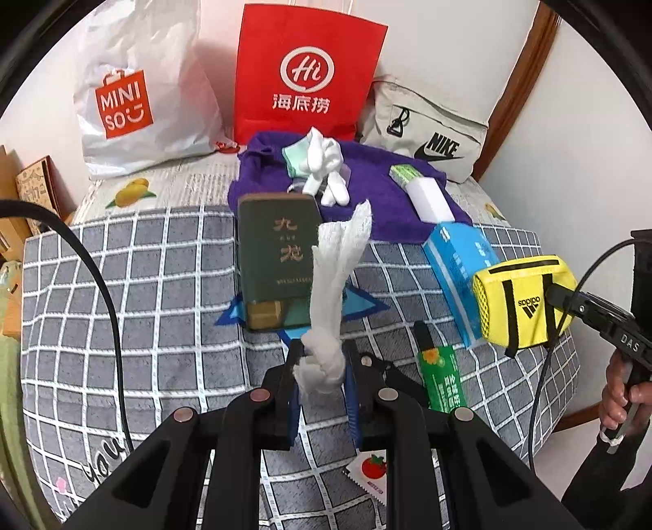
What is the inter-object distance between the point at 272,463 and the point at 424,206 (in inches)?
14.44

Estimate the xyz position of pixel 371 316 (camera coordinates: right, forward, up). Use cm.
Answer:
(5.1, 25.5, -3.4)

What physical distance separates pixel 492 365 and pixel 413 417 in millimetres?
270

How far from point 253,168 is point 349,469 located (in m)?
0.35

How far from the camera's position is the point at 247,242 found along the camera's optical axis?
0.20 m

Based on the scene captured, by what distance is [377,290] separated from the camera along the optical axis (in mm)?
272

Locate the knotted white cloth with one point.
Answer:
[330,294]

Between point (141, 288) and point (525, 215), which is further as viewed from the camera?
point (525, 215)

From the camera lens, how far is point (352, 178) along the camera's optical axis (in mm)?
382

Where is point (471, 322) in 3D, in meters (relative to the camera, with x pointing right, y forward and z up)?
(0.170, 0.245, -0.044)

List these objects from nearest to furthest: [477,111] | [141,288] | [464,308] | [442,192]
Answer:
1. [141,288]
2. [464,308]
3. [442,192]
4. [477,111]

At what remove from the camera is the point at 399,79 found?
1.121 feet

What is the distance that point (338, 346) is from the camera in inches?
4.17

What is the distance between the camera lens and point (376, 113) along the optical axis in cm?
39.3

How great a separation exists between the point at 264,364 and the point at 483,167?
863 millimetres

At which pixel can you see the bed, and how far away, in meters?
(122, 285), 0.203 meters

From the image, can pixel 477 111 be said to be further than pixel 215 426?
Yes

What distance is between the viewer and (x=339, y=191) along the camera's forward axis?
12.11 inches

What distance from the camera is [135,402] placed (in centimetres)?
15.0
